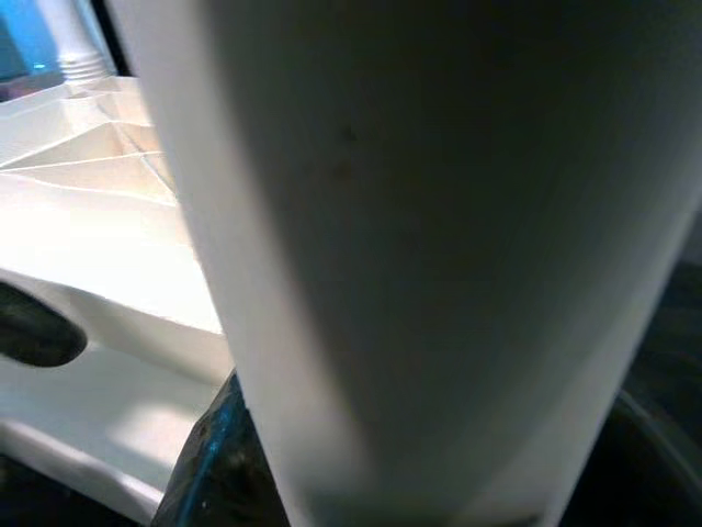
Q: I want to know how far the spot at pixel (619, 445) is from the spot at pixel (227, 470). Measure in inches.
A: I get 2.1 inches.
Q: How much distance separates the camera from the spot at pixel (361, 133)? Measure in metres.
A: Approximately 0.040 metres.
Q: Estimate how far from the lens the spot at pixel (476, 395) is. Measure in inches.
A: About 2.1 inches.
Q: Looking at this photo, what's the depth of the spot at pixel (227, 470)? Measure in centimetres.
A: 5.9 centimetres, roughly.
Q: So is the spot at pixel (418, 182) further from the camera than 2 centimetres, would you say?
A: Yes
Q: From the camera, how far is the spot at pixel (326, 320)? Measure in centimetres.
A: Depth: 4.9 centimetres.
